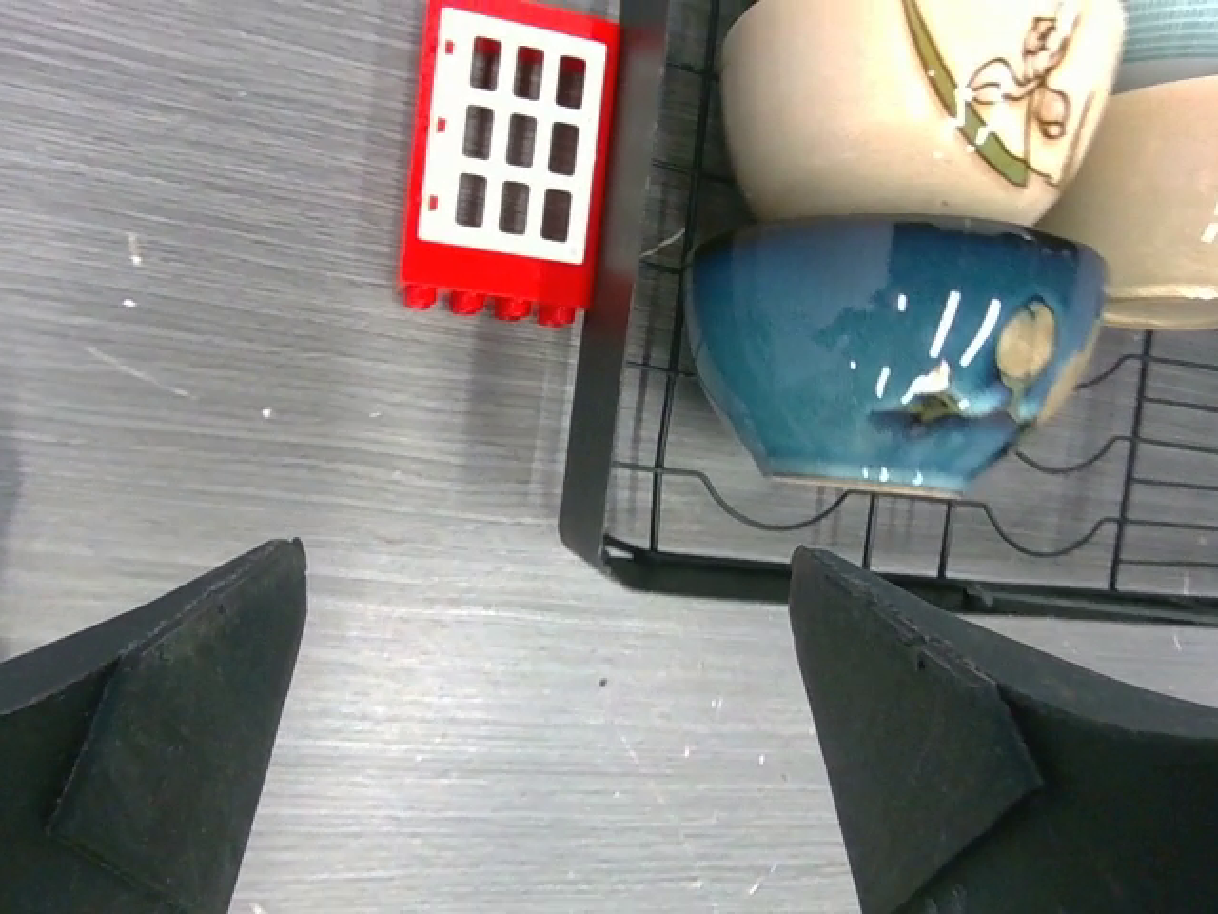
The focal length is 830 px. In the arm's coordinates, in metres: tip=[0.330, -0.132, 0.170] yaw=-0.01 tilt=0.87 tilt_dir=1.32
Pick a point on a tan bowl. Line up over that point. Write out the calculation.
Tan bowl: at (1213, 200)
Spot straight below the gripper: (433, 496)
Gap right in the image ≈ 0.228 m
Gap up in the image ≈ 0.094 m
Image right, in the arm's axes = (cos(yaw), sin(yaw)) = (cos(-0.01), sin(-0.01)) = (1.000, -0.010)
Image up, in the arm's axes = (-sin(yaw), cos(yaw)) = (0.010, 1.000)
Move = gap right * image right + gap up * image up = 0.228 * (1.000, -0.010) + 0.094 * (0.010, 1.000) = (0.229, 0.092) m
Goal = tip + move = (0.330, -0.132) + (0.229, 0.092) = (0.559, -0.040) m
Length of the move = sqrt(0.229^2 + 0.092^2) = 0.247 m
Already lined up (within 0.02 m)? 0.247 >= 0.02, so no
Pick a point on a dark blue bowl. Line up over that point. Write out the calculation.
Dark blue bowl: at (893, 334)
Spot straight below the gripper: (433, 496)
Gap right in the image ≈ 0.099 m
Gap up in the image ≈ 0.047 m
Image right, in the arm's axes = (cos(yaw), sin(yaw)) = (cos(-0.01), sin(-0.01)) = (1.000, -0.010)
Image up, in the arm's axes = (-sin(yaw), cos(yaw)) = (0.010, 1.000)
Move = gap right * image right + gap up * image up = 0.099 * (1.000, -0.010) + 0.047 * (0.010, 1.000) = (0.099, 0.046) m
Goal = tip + move = (0.330, -0.132) + (0.099, 0.046) = (0.429, -0.086) m
Length of the move = sqrt(0.099^2 + 0.046^2) = 0.109 m
Already lined up (within 0.02 m)? 0.109 >= 0.02, so no
